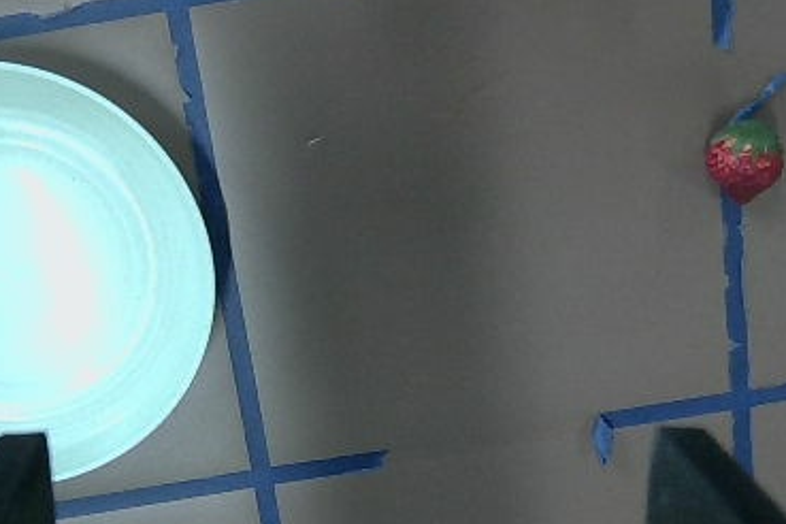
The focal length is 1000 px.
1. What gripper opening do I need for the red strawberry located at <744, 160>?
0.031 m
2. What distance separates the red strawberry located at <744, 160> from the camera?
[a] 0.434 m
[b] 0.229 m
a
